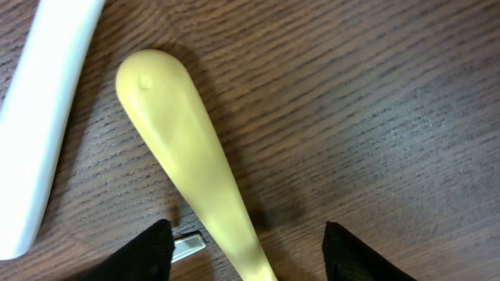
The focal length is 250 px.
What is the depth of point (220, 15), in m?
0.08
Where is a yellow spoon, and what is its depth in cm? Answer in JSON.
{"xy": [158, 97], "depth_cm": 7.3}
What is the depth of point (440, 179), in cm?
10.6
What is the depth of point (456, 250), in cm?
12.3
